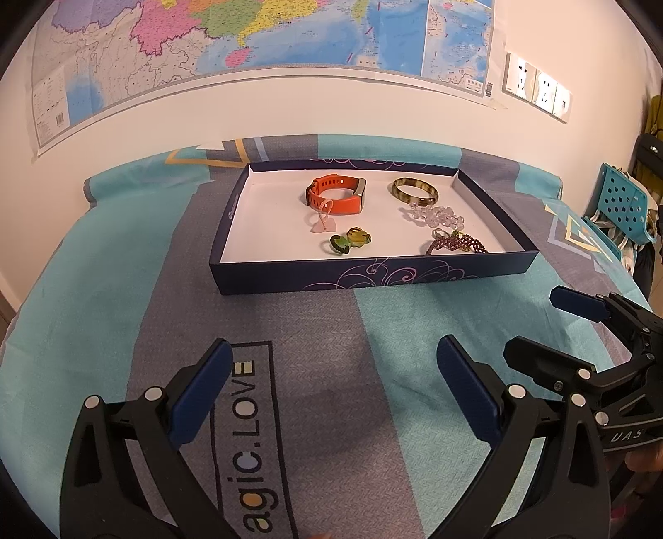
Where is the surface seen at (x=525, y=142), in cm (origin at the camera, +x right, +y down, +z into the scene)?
(41.5, -27.0, 38.3)

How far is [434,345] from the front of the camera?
0.521 feet

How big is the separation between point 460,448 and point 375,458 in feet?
0.168

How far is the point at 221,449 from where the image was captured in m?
0.101

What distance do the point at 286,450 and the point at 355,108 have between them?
409 millimetres

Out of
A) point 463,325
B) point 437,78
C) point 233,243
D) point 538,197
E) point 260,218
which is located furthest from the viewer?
point 538,197

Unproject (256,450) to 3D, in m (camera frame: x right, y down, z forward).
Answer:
(-0.040, 0.096, 0.104)

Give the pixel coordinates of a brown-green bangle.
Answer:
(414, 191)

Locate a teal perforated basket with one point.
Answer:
(626,207)

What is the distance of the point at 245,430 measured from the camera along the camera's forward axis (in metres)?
0.112

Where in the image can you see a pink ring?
(324, 222)

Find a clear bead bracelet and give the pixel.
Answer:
(433, 216)

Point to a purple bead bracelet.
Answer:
(456, 244)

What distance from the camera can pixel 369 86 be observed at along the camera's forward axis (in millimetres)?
309

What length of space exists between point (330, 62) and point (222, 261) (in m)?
0.311

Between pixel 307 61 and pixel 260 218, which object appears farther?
pixel 307 61

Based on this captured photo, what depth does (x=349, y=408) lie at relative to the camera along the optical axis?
0.127m

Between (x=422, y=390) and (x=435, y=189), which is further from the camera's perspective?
(x=435, y=189)

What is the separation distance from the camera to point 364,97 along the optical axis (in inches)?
12.63

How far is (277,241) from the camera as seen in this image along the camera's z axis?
0.730 ft

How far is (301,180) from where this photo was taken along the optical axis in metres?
0.306

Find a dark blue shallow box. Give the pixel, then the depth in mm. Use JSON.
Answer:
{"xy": [373, 276], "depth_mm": 184}

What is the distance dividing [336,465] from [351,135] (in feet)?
1.292
